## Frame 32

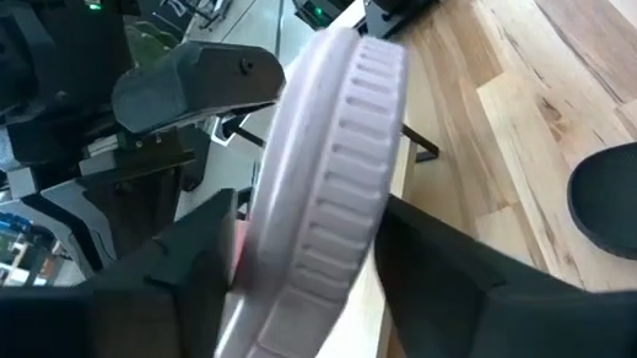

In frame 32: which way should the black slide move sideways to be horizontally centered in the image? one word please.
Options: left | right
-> left
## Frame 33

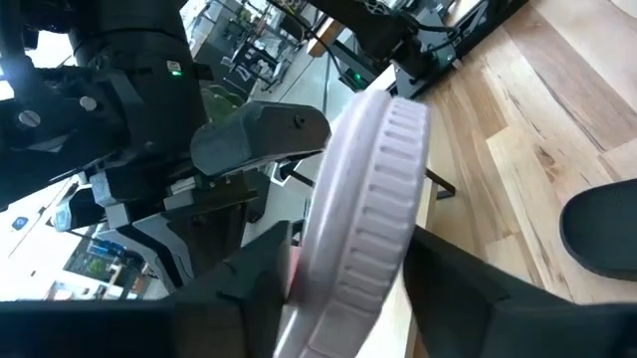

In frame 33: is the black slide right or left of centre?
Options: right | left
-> right
